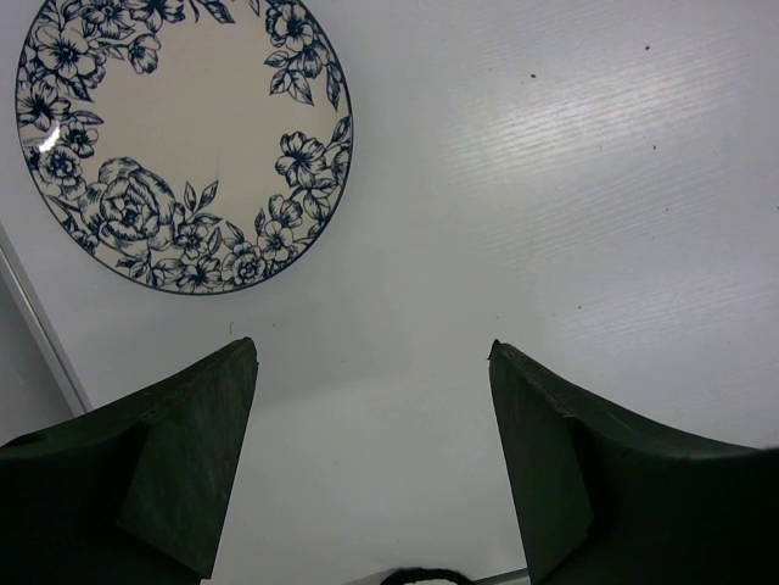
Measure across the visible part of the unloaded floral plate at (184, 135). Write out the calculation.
Physical size ≈ 22.0 cm
Edges: (21, 148), (352, 148)
Size in the image = 352 - 21 = 331 px
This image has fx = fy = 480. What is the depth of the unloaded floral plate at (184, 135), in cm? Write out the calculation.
Distance = focal length × physical size / size in the image = 480 × 22.0 / 331 = 31.9 cm
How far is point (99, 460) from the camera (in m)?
0.069
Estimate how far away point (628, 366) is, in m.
0.359
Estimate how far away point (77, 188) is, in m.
0.322
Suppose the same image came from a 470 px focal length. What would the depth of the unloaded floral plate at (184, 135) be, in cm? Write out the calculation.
Distance = focal length × physical size / size in the image = 470 × 22.0 / 331 = 31.2 cm
